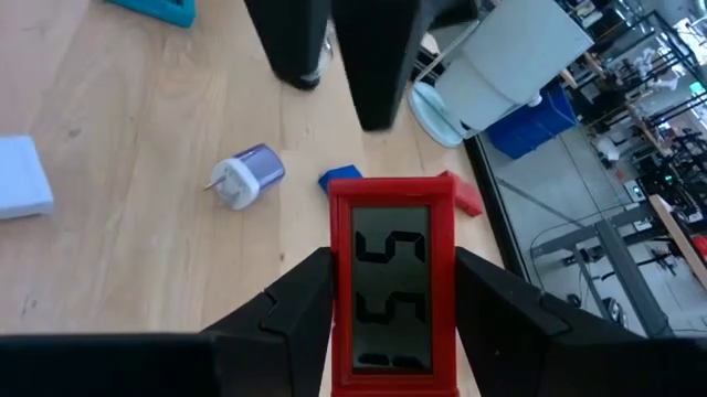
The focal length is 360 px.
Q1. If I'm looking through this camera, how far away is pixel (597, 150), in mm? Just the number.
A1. 4907

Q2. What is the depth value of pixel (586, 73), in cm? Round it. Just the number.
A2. 482

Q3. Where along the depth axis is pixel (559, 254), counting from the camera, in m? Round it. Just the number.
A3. 2.84

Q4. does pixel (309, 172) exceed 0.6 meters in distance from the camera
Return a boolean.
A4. False

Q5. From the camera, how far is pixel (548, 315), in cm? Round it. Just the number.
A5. 6

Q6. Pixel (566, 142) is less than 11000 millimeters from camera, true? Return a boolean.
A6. True

